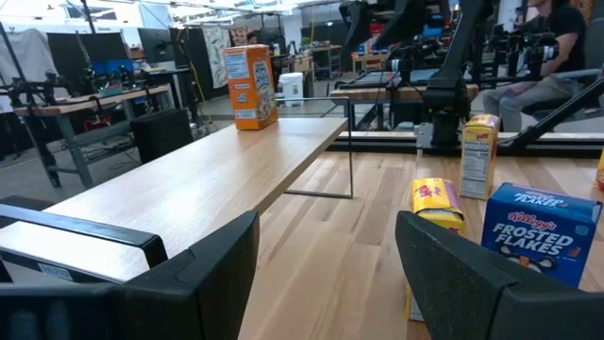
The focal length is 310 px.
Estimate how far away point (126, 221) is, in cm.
24.2
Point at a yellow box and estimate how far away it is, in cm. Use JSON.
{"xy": [481, 130], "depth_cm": 46.5}
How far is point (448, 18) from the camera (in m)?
0.431
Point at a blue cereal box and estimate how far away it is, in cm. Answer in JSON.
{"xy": [540, 222], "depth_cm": 24.7}
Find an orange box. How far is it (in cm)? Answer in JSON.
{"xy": [248, 58], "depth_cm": 43.7}
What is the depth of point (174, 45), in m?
4.415
